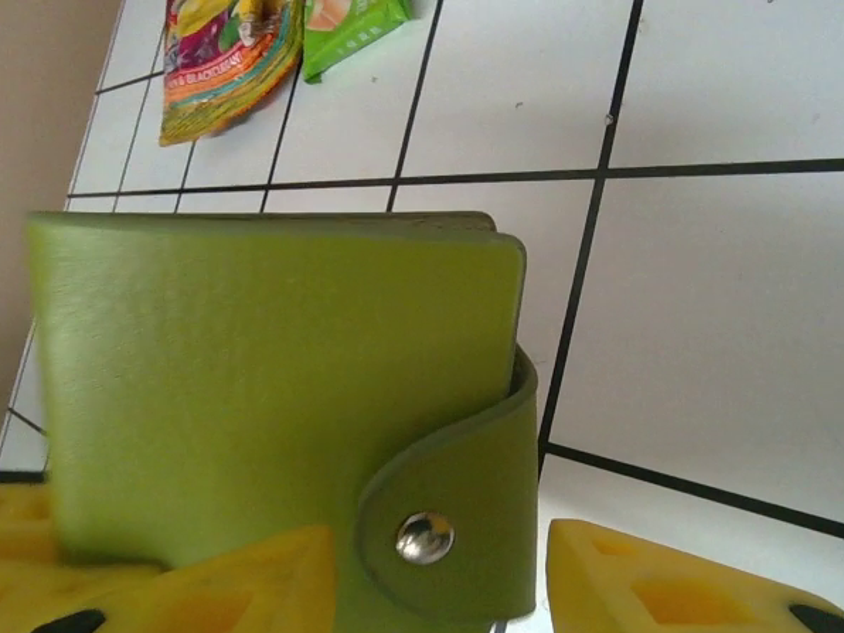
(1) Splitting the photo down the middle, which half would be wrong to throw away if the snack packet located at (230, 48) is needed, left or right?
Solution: left
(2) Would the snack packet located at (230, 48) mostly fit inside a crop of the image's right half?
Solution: no
